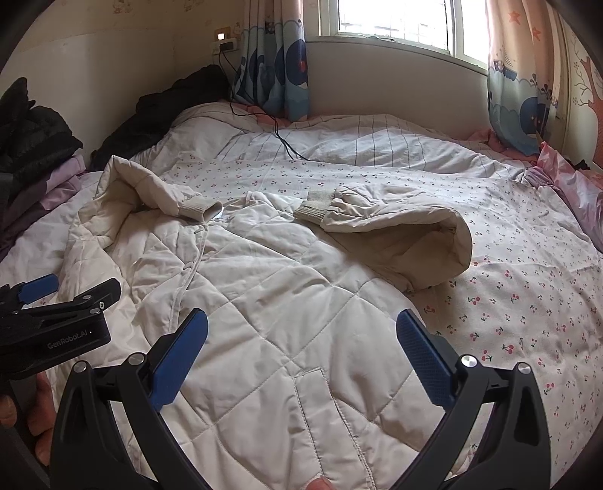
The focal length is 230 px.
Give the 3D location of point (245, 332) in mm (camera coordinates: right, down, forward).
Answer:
(-53, 85, 215)

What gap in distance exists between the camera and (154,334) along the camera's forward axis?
197 millimetres

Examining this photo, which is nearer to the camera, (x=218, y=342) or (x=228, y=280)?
(x=218, y=342)

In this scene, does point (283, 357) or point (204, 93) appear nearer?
point (283, 357)

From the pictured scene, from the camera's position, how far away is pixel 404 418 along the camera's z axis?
14.3 centimetres

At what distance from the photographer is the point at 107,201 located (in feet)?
1.094

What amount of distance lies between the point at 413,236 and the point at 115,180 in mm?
545

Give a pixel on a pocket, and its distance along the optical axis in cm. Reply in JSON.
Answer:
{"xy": [327, 407], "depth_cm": 15.7}

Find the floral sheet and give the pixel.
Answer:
(508, 302)

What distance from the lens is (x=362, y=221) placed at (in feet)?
0.987

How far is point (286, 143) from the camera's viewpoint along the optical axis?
26.81 inches

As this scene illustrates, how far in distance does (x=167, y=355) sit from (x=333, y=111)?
1.072m

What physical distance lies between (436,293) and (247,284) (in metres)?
0.240

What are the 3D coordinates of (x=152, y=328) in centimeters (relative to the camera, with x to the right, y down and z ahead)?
(-15.6, 8.8, 20.0)

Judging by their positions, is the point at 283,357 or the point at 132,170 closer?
the point at 283,357

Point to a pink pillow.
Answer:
(572, 189)

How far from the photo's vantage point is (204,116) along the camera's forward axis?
0.698m

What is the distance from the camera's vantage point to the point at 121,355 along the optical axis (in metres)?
0.149

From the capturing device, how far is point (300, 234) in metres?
0.334

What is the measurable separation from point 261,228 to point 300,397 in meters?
0.251
